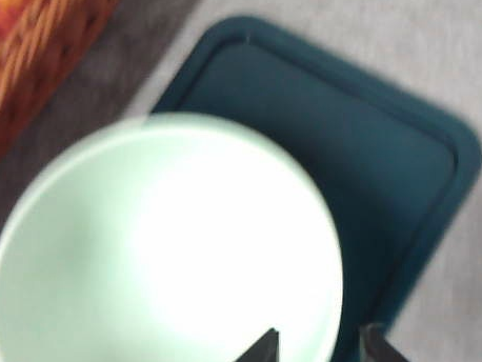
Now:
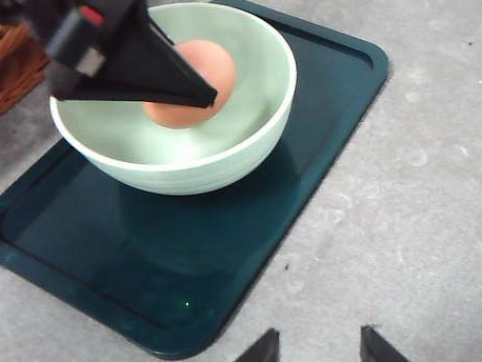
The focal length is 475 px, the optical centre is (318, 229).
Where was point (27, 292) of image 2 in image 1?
out of view
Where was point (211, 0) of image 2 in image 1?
[217, 9]
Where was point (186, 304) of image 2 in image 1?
out of view
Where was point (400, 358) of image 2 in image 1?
on the gripper
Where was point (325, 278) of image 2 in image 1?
out of view
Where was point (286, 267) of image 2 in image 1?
out of view
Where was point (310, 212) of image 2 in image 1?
out of view
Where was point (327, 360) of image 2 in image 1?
out of view
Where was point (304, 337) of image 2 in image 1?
out of view
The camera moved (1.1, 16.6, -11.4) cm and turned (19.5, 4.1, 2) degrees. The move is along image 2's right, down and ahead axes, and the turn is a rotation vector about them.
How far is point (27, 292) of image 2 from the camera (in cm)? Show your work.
In image 1: out of view, so can't triangulate
Depth by eye ≈ 26.5 cm
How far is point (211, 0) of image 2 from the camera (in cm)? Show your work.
In image 1: (217, 9)
Lens distortion: small
Without the rotation = (217, 9) rotated by (-19.5, -4.1, -2) degrees = (187, 186)
Parallax in y = 186 - 0 = 186 px
Pixels from centre = 186 - 229 = -43 px
Depth = (focal length · move down - pixels from centre · move ahead) / parallax = (475 · 16.6 - (-43) · (-11.4)) / 186 = (7885 - 490.2) / 186 = 7394.8 / 186 = 39.8 cm
